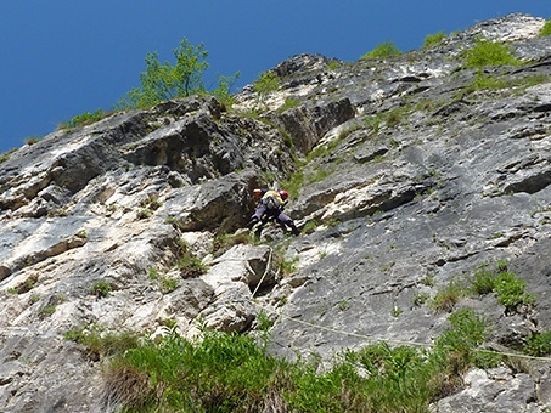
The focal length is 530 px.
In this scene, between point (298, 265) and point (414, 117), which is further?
point (414, 117)

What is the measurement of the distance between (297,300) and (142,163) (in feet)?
23.1

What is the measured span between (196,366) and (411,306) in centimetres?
355

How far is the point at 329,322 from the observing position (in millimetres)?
9098

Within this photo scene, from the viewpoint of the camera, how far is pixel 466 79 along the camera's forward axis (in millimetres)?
20959

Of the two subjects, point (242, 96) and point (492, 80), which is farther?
point (242, 96)

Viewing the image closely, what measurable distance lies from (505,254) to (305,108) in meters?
15.9

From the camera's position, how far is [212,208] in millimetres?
13619

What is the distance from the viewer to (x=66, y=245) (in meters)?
12.0

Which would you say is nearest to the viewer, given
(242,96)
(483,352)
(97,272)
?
(483,352)

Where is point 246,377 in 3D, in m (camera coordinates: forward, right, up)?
(7.36, -0.40, -2.37)

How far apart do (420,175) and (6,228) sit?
32.9 feet

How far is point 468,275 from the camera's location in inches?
346

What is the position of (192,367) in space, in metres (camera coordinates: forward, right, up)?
(7.59, -1.18, -2.30)

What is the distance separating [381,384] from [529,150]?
7657 mm

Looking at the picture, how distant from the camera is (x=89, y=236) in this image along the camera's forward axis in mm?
12271

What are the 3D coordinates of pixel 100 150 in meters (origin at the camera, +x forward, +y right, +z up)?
(15.15, -4.92, 1.59)

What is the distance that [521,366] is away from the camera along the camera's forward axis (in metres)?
6.44

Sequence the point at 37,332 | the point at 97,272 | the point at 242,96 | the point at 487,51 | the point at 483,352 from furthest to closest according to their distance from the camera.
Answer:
the point at 242,96 > the point at 487,51 > the point at 97,272 > the point at 37,332 > the point at 483,352

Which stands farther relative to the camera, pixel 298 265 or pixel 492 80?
pixel 492 80

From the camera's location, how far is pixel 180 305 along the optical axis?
9.92 m

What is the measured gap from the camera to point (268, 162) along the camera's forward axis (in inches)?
741

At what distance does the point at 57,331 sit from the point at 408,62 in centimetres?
2265
